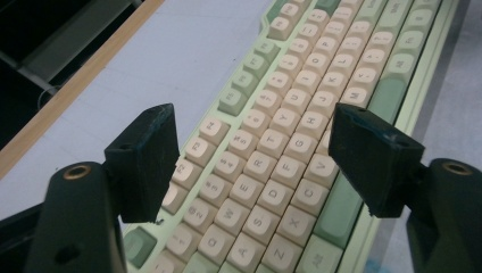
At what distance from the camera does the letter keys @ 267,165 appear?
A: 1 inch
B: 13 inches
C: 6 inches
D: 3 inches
C: 6 inches
